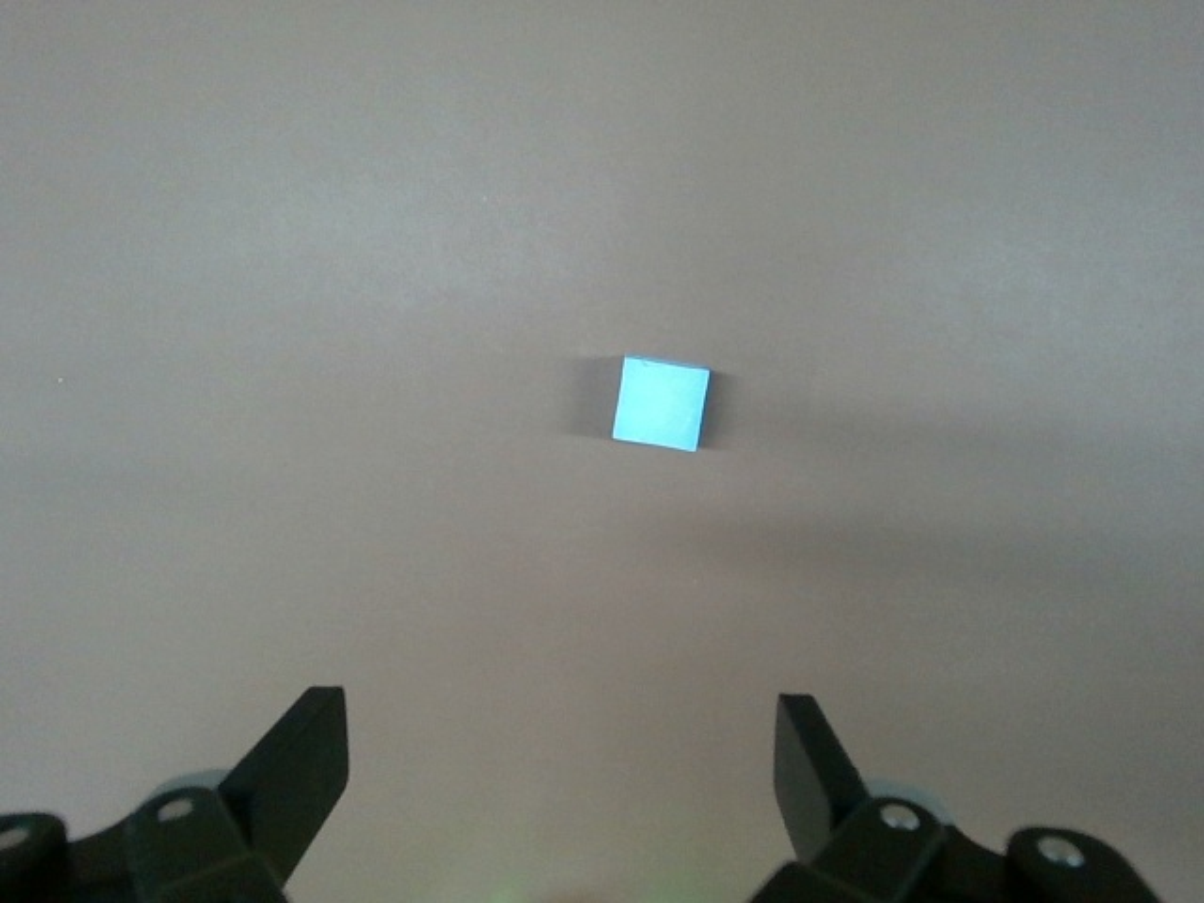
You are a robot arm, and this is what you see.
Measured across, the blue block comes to 59 millimeters.
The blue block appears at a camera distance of 518 millimeters.
